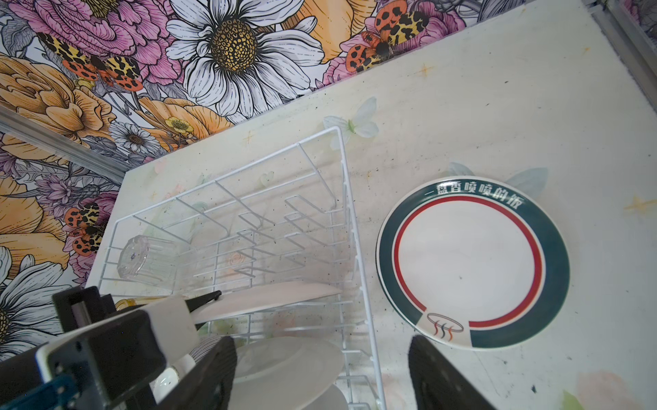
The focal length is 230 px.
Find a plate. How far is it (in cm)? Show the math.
Position in the image: (473, 267)
Edge pixels: (472, 176), (472, 347)
Size in pixels = 347 - 176 = 171 px
Physical size ≈ 17.5 cm
Distance = focal length × physical size / size in pixels = 230 × 17.5 / 171 = 23.5 cm
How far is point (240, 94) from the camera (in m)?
0.525
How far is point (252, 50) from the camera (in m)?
0.439
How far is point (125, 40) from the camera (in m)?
0.426
